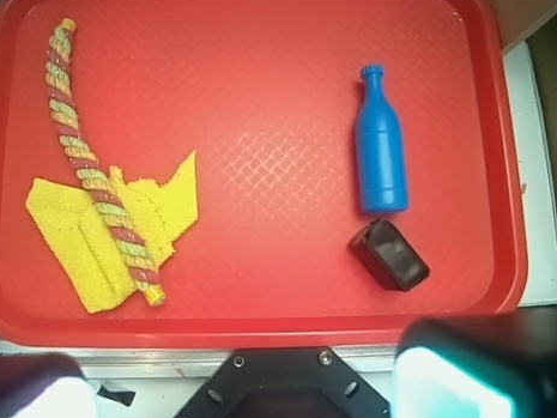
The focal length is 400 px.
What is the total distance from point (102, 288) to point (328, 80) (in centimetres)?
23.1

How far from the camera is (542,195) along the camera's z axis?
1.088 feet

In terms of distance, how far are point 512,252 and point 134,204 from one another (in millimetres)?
279

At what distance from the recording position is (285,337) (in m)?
0.265

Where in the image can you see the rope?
(84,158)

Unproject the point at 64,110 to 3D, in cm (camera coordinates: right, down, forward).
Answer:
(-16.0, -7.4, 28.2)

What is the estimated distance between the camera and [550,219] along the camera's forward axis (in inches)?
12.98

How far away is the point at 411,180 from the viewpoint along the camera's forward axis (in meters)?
0.308

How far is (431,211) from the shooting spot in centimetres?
30.7

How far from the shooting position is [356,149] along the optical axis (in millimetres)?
308

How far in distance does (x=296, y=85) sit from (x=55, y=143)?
191 mm

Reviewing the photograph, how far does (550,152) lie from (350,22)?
0.201 meters

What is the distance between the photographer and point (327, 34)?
31.9 centimetres

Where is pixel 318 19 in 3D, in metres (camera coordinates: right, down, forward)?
(0.032, -0.153, 0.320)

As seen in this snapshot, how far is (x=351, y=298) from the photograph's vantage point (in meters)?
0.292

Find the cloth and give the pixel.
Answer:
[79,243]
